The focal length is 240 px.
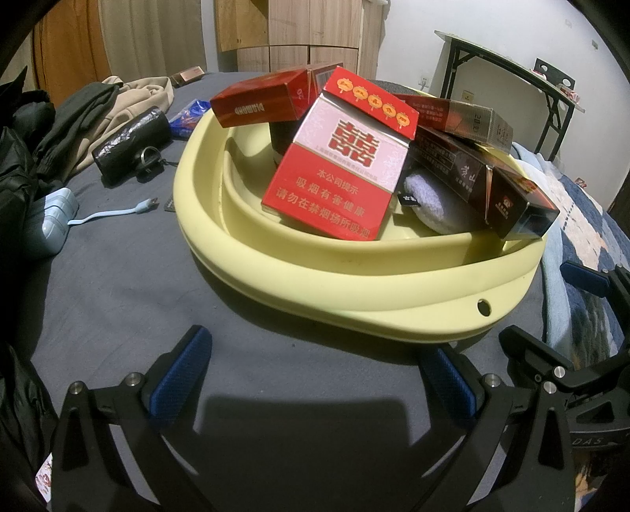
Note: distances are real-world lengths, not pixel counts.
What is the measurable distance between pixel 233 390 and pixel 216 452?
1.26 inches

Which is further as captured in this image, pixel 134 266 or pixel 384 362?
pixel 134 266

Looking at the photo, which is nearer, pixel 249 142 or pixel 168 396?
pixel 168 396

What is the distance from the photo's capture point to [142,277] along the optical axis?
0.390 feet

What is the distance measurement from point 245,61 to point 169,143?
2017 millimetres

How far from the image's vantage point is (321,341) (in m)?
0.104

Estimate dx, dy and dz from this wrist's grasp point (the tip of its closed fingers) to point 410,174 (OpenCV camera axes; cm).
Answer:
(6.0, -8.8, 0.1)

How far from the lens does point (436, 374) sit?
0.276 ft

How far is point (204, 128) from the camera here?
0.458 feet

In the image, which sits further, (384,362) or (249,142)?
(249,142)

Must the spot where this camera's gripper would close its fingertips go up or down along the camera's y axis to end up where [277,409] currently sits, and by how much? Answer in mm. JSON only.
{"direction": "down", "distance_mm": 28}

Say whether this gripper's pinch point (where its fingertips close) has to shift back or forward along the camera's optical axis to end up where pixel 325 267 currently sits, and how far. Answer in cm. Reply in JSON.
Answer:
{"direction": "back", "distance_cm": 2.8}

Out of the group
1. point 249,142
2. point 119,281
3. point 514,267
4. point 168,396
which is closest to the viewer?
point 168,396

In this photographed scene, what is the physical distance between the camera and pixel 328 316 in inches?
3.16

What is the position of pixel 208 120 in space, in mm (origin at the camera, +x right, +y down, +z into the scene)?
(-79, -107, 147)

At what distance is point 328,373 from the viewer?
0.316ft

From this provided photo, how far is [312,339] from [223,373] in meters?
0.044

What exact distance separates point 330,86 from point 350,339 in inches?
4.91

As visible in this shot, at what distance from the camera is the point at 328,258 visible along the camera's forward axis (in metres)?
0.100

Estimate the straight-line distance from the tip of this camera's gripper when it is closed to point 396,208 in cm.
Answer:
9.2

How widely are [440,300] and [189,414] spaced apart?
116 mm

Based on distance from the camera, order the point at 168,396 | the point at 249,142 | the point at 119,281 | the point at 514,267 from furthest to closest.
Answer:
the point at 249,142 → the point at 119,281 → the point at 514,267 → the point at 168,396

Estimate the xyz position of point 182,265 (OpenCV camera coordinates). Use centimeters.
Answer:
(-7.5, 0.2, 12.4)

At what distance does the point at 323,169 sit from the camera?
0.339ft

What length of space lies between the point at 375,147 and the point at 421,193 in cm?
3.9

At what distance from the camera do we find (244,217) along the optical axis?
0.107 metres

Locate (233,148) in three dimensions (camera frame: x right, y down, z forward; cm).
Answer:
(-5.5, -8.0, 14.9)
